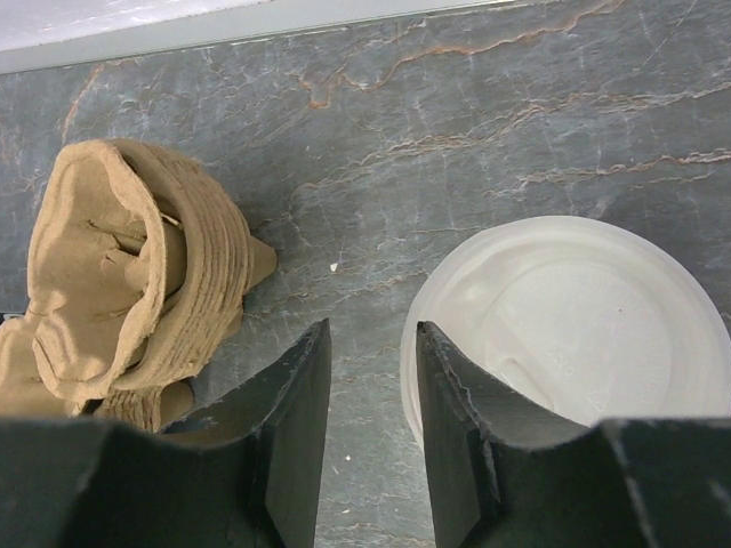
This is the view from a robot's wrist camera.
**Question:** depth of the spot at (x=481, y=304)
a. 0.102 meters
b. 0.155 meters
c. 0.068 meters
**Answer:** b. 0.155 meters

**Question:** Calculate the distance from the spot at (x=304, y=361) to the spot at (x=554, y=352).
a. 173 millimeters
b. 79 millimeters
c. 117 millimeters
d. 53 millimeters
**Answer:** b. 79 millimeters

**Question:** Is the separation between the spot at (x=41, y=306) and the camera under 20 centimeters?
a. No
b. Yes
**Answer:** a. No

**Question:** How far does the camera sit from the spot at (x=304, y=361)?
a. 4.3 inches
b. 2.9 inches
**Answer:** a. 4.3 inches

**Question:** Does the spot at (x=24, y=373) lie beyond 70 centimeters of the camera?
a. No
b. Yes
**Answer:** a. No

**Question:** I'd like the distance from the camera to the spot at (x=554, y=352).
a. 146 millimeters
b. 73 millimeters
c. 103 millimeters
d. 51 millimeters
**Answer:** a. 146 millimeters

